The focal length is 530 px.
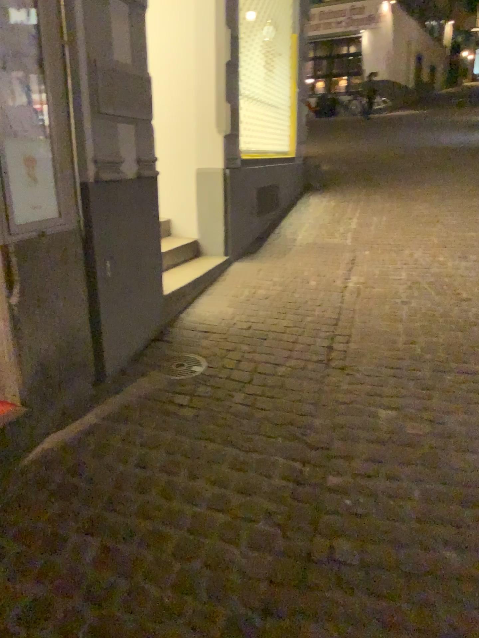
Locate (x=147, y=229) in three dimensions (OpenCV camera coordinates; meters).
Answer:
(-0.52, -0.47, 3.00)

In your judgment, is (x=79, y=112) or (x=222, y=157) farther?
(x=222, y=157)

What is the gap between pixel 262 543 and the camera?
1.76m

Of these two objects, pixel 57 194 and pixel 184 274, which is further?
pixel 184 274

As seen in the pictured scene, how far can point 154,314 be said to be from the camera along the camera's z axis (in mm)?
3143

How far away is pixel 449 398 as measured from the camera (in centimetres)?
254

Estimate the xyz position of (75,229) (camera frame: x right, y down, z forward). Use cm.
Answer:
(-73, -37, 236)

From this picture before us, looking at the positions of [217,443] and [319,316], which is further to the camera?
[319,316]

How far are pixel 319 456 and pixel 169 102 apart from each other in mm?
3489

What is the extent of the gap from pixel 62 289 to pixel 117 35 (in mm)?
1216

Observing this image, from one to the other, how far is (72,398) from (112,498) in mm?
618

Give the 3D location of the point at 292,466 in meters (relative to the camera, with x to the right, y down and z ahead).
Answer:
(0.21, 0.62, 2.12)

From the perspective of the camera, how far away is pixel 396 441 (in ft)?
7.41

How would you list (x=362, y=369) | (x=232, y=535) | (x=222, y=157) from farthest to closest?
(x=222, y=157) → (x=362, y=369) → (x=232, y=535)

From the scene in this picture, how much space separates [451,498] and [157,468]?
3.65 feet

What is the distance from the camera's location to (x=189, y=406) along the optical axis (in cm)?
251

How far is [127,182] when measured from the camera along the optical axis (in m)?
2.71

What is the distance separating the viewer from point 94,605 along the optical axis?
1.53 metres

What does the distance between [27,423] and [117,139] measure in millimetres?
1376

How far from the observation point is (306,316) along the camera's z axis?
11.5ft

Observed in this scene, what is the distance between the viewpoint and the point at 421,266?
14.3ft

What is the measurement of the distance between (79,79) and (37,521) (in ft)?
5.77

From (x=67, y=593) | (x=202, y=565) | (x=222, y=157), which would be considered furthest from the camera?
(x=222, y=157)
